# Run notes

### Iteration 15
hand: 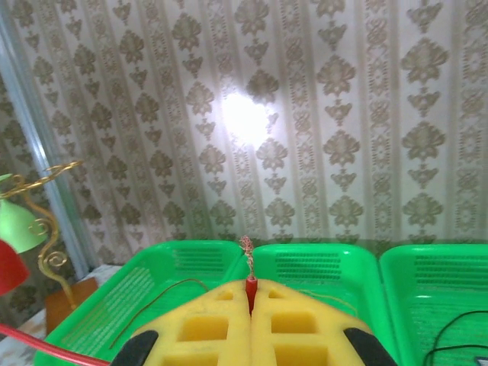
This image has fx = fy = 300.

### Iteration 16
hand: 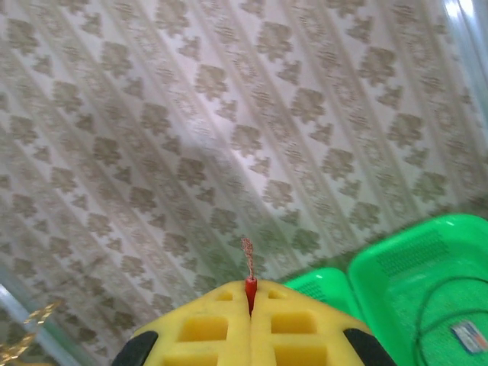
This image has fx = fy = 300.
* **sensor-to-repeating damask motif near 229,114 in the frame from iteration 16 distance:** 600 mm

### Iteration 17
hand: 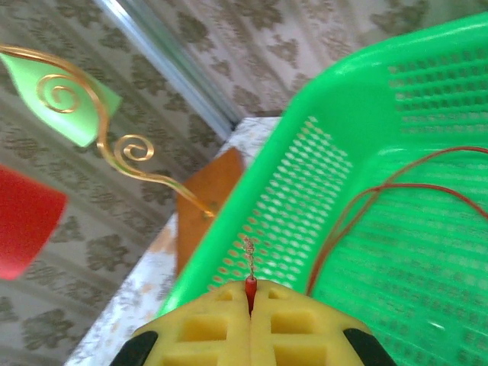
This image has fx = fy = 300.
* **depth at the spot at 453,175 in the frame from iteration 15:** 529 mm
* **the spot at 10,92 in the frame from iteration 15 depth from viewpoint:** 758 mm
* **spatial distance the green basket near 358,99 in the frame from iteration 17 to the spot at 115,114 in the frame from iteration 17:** 380 mm
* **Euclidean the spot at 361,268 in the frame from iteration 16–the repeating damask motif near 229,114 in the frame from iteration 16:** 417 mm
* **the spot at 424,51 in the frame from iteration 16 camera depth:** 522 mm
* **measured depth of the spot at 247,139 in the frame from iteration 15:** 636 mm
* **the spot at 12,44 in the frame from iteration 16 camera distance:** 594 mm
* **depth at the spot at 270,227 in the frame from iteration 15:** 690 mm
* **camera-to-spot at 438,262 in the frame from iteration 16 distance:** 608 mm
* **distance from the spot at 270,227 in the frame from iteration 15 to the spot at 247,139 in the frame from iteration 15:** 209 mm
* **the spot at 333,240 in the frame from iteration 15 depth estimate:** 647 mm
